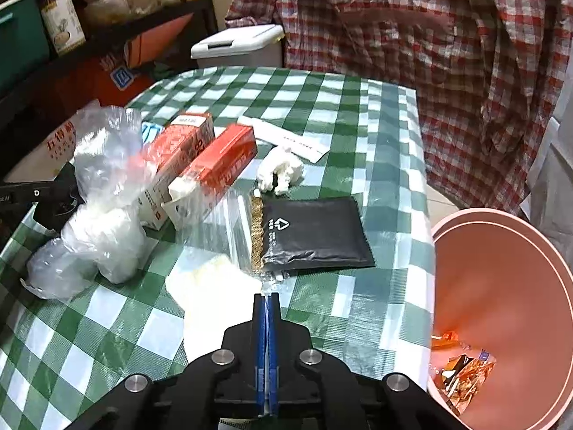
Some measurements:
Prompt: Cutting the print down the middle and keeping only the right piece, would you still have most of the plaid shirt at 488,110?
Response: yes

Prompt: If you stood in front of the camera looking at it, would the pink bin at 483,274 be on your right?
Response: no

